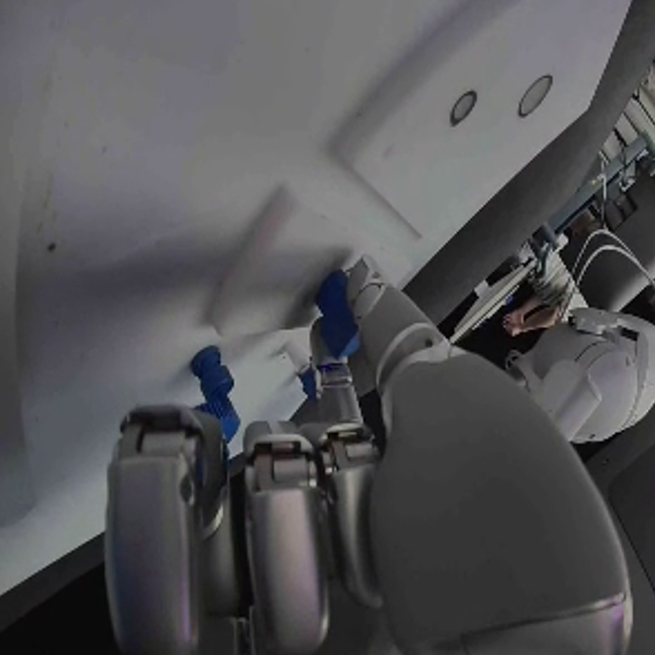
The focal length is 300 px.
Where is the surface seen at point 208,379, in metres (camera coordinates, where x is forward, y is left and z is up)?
(0.121, 0.050, -0.016)

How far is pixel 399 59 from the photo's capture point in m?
0.073

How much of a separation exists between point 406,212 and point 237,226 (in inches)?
3.06

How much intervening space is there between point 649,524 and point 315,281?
260.9 centimetres

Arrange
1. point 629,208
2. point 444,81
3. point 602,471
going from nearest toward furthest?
point 444,81 < point 629,208 < point 602,471

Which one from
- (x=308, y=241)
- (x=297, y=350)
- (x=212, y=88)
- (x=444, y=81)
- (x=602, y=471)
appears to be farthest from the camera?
(x=602, y=471)

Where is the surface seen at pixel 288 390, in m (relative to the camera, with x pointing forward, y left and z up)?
(0.244, 0.032, -0.040)

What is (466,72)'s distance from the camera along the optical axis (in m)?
0.078

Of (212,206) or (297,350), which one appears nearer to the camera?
(212,206)

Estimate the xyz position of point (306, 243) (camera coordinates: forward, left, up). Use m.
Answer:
(0.107, 0.008, 0.024)

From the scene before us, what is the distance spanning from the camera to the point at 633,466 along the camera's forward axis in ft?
5.165

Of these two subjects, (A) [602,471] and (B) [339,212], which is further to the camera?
(A) [602,471]

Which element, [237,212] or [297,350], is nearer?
[237,212]

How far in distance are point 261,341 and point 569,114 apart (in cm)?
22.4

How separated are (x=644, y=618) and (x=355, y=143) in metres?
2.131

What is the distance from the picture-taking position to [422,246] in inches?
7.40

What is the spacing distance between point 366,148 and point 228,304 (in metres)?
0.061

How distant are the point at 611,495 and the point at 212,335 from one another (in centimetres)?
293.7

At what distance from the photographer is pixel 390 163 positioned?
0.098 metres

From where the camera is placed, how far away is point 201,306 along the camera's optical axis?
0.105 meters

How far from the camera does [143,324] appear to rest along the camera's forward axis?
0.090 meters

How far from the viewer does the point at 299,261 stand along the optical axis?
11.3 cm

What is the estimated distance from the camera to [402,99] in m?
0.080
